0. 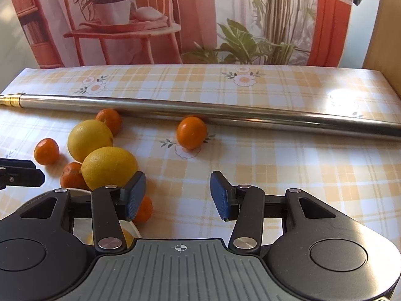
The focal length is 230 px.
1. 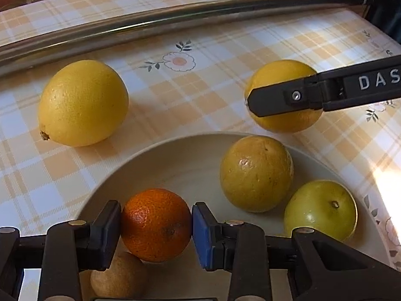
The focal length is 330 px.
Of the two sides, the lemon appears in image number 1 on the left.
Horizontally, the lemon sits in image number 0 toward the left.
